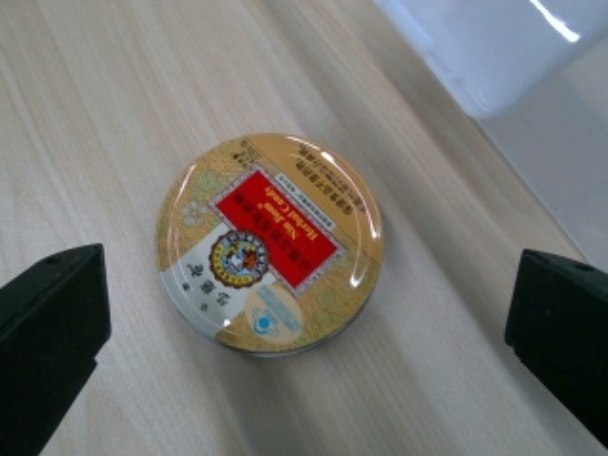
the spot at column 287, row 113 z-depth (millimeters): 167
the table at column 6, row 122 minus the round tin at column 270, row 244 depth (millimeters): 34
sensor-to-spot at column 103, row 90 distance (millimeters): 167
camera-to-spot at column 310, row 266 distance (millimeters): 124
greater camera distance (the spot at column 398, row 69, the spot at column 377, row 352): spot at column 398, row 69
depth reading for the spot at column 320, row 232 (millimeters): 128
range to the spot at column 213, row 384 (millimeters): 133
